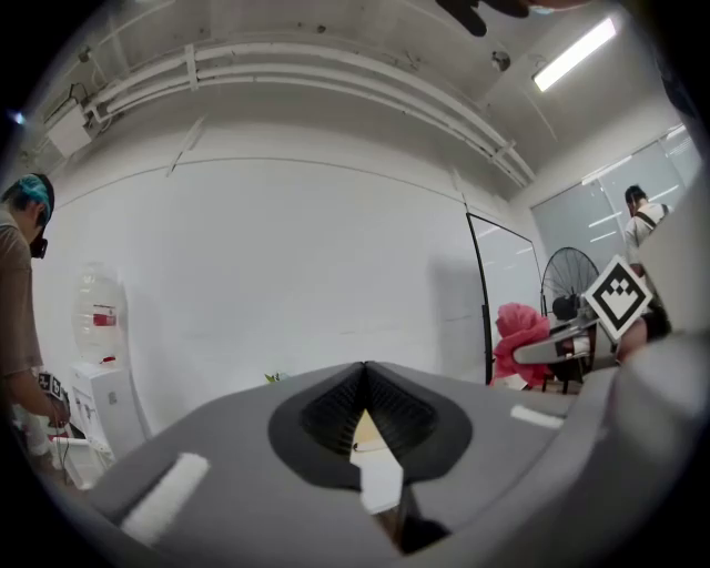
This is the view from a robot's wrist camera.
A string stretched from the spot at (497, 195) to the spot at (376, 305) would measure 242.5 cm.
The estimated depth of the spot at (497, 195) from the camera is 175.3 cm.
The z-distance from the camera to the spot at (376, 305) is 88.3 cm.
In terms of distance to the camera, between the spot at (283, 303) and the spot at (449, 239) the larger belongs to the spot at (449, 239).
Comparing how far the spot at (256, 162) and the spot at (447, 163) are from the camera, the nearer is the spot at (256, 162).
Looking through the camera, the spot at (303, 174) is about 91.7 cm away.
The spot at (283, 303) lies at a distance from the spot at (447, 163) of about 209.7 cm.
